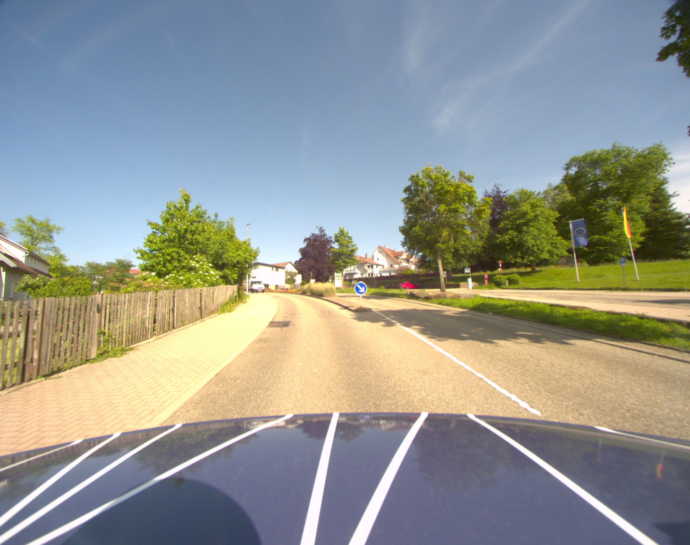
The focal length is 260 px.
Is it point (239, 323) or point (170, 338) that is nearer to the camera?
point (170, 338)

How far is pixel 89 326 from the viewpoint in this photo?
15.4ft

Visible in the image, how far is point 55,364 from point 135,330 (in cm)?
185

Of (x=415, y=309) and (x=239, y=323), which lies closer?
(x=239, y=323)

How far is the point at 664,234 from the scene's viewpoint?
5861 cm

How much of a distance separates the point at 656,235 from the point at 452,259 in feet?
168

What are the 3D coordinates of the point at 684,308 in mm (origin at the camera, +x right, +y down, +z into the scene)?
(15001, 1631, 12076)

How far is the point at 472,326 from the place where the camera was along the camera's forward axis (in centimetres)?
884

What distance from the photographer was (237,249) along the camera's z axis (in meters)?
16.8

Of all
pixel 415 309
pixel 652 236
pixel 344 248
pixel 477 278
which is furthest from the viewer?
pixel 652 236

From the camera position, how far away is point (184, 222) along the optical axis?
14.2m

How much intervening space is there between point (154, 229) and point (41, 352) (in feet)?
38.2

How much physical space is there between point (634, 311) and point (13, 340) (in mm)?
18550

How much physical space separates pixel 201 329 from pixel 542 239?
47169 millimetres

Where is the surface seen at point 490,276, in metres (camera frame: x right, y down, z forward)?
(25.76, 0.80, 47.48)

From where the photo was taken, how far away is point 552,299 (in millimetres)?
18255

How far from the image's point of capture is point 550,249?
4067cm

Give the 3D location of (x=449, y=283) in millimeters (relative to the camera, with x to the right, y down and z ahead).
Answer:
(17963, 1924, 46035)

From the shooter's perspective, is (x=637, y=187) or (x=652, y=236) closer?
(x=637, y=187)

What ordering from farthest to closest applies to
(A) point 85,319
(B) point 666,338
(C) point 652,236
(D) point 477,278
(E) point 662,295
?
(C) point 652,236
(D) point 477,278
(E) point 662,295
(B) point 666,338
(A) point 85,319

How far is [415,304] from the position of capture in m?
16.1

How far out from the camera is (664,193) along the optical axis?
6111cm

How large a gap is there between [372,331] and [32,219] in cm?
6644
